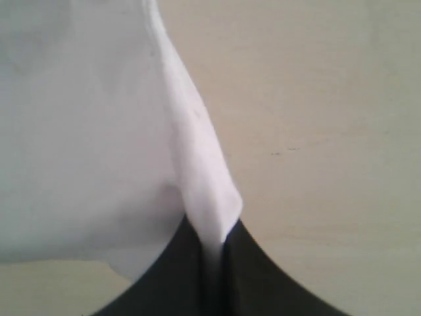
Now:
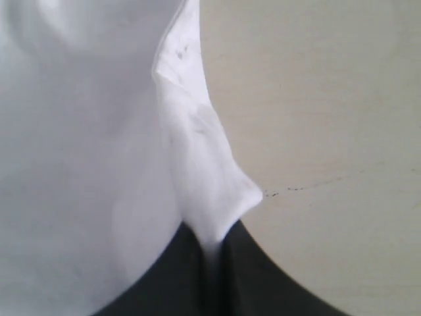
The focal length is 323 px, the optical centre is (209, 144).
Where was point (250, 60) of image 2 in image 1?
[259, 53]
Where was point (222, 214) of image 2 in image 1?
moved
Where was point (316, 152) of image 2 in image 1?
[311, 123]
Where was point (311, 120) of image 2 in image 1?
[306, 98]
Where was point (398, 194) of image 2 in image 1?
[375, 154]
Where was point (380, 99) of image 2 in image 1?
[359, 82]
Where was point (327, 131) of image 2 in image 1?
[319, 106]
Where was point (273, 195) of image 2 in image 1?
[279, 156]
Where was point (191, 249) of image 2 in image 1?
on the gripper
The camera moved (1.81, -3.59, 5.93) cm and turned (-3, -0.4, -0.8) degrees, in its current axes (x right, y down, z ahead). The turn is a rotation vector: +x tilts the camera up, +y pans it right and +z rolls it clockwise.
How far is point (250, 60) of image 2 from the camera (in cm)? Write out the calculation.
Match in image 1: (259, 53)
Lens distortion: small
Without the rotation = (259, 53) rotated by (3, 0.4, 0.8) degrees = (264, 35)
Parallax in y = 35 − 60 = -25 px
Pixels from centre = 35 − 144 = -109 px
Depth = (focal length × move down − pixels from centre × move ahead) ÷ parallax = (323 × (-3.59) − (-109) × 5.93) ÷ (-25) = (-1159.57 − (-646.37)) ÷ (-25) = -513.2 ÷ (-25) = 20.5 cm
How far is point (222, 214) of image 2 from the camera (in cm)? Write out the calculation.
Match in image 1: it moved, so can't triangulate
Depth ≈ 10.9 cm
